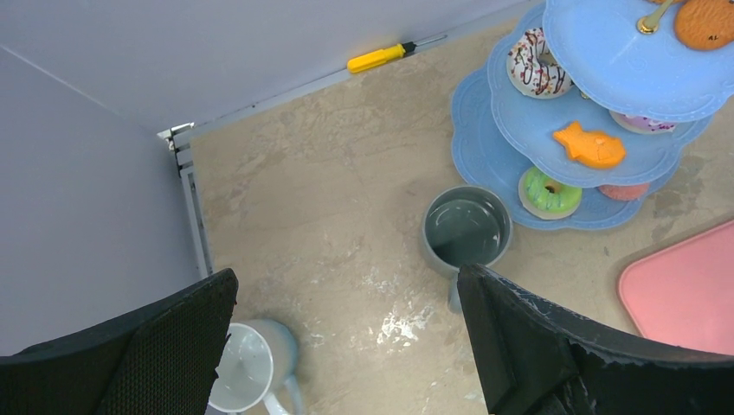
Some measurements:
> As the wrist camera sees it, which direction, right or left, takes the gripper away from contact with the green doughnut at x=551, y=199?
Left.
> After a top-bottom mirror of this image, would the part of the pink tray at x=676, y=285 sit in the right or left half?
Right.
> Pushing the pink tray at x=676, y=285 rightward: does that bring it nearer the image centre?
No.
